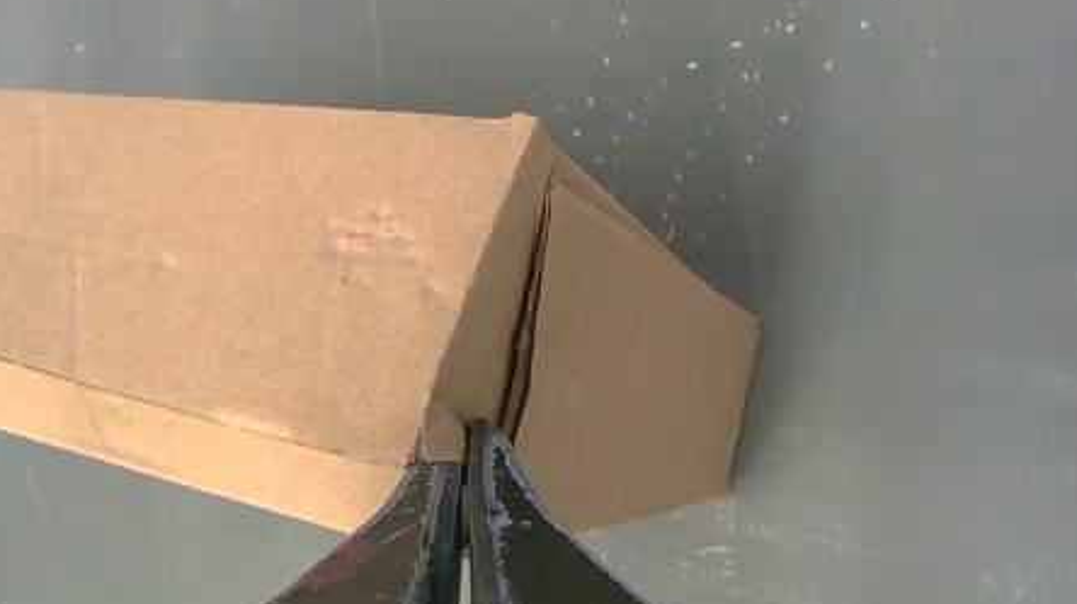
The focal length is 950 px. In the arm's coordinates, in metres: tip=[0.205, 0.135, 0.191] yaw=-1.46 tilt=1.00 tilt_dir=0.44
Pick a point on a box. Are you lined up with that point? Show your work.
Box: pixel (258, 304)
Going straight down, the gripper lands at: (468, 447)
Gap right in the picture ≈ -0.026 m
Gap up in the picture ≈ 0.022 m
Picture right, in the arm's axes = (cos(yaw), sin(yaw)) = (cos(-1.46), sin(-1.46)) = (0.111, -0.994)
Picture up, in the arm's axes = (-sin(yaw), cos(yaw)) = (0.994, 0.111)
Move = gap right × picture right + gap up × picture up = -0.026 × (0.111, -0.994) + 0.022 × (0.994, 0.111) = (0.019, 0.028) m
New position = tip + move = (0.205, 0.135) + (0.019, 0.028) = (0.224, 0.163) m
Length of the move = √(0.019² + 0.028²) = 0.034 m
Lined up (within 0.02 m)? 0.034 ≥ 0.02, so no
